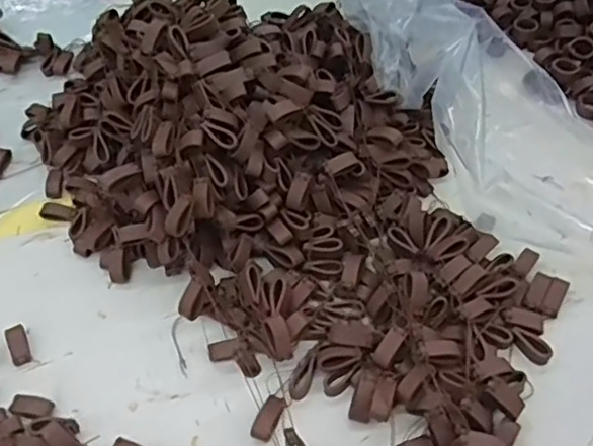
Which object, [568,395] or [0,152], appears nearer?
[568,395]

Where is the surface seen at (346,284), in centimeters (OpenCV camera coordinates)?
(2.8, 3.5, 36.4)

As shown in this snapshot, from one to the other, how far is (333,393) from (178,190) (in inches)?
5.51

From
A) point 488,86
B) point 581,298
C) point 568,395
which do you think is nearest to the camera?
point 568,395

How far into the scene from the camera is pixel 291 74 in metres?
0.398

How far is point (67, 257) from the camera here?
406mm

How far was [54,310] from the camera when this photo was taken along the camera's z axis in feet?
1.254

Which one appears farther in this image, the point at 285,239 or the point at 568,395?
the point at 285,239

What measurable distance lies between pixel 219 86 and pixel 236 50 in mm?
44

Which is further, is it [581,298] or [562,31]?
[562,31]

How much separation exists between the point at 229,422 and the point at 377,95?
0.219 meters

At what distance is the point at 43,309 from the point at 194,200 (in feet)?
0.376

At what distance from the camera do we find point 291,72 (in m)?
0.398

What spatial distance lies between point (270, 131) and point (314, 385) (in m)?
0.148

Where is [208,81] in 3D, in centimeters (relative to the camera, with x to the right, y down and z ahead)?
(-5.2, -8.5, 38.5)

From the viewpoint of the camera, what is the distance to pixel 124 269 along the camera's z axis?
1.274 ft

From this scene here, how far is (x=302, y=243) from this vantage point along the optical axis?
37.9cm

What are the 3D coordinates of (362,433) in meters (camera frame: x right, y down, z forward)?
(0.033, 0.105, 0.322)

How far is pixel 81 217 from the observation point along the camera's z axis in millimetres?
411

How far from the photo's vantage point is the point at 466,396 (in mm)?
315

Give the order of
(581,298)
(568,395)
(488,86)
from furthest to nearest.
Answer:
(488,86) → (581,298) → (568,395)

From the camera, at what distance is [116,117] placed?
1.381 feet

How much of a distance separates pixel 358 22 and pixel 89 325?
25.2 cm
